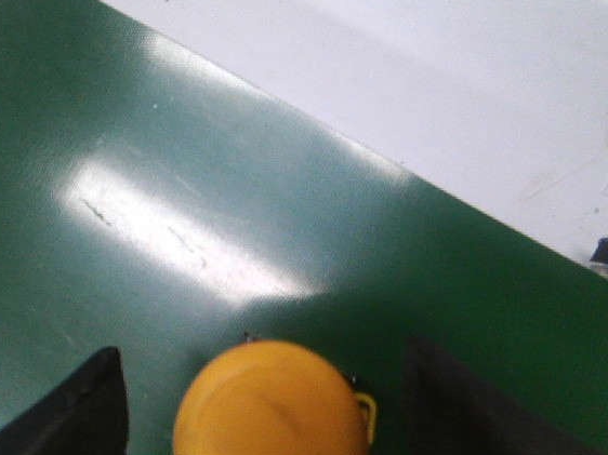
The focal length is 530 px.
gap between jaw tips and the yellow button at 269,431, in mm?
13 mm
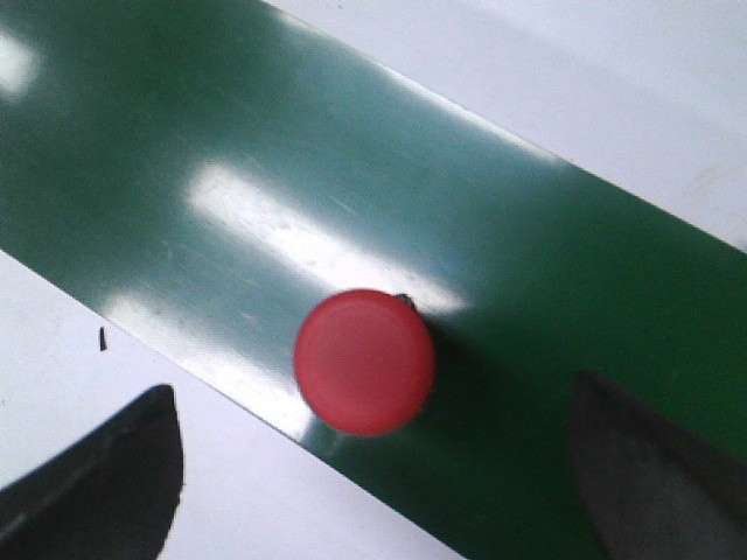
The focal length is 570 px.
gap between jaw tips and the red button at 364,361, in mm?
29 mm
